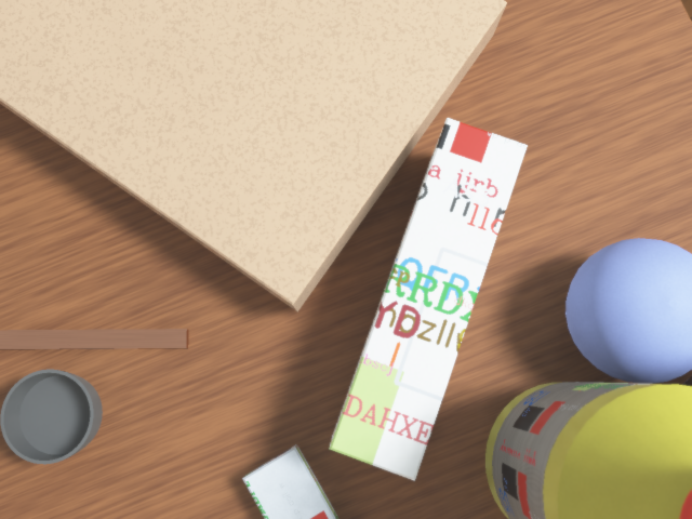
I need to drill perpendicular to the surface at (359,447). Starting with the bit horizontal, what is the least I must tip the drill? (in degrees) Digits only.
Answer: 90
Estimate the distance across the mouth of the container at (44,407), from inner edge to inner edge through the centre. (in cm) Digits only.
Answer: 3.5
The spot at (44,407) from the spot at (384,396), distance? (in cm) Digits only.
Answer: 14.6
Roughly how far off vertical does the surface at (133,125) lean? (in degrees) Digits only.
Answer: 90
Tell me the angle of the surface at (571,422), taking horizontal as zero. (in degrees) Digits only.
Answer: 90
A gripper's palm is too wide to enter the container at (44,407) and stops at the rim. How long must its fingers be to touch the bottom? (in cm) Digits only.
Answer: 1.2
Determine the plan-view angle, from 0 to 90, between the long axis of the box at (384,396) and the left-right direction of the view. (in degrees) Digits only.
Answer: 70
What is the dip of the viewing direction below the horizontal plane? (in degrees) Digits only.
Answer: 81
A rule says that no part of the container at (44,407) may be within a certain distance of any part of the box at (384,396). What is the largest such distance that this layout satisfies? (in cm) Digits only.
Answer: 9.5
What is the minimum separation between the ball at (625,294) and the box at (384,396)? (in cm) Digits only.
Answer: 3.7
